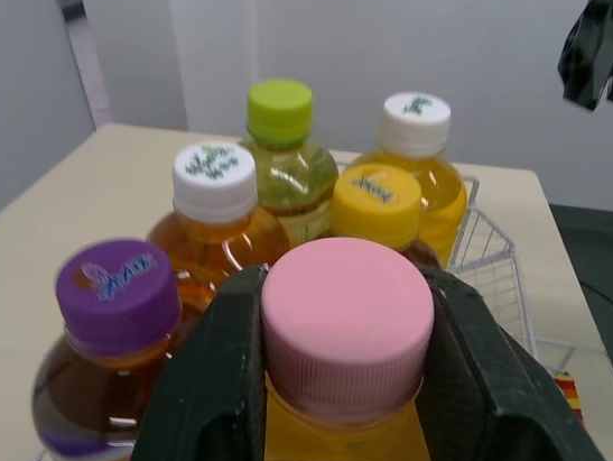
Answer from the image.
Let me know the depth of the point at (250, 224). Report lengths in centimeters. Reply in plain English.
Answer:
That's 16.6 centimetres.
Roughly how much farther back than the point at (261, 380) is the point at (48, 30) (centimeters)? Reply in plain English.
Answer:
It's 77.0 centimetres farther away.
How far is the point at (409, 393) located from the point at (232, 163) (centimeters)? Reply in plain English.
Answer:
Best guess: 10.2 centimetres.
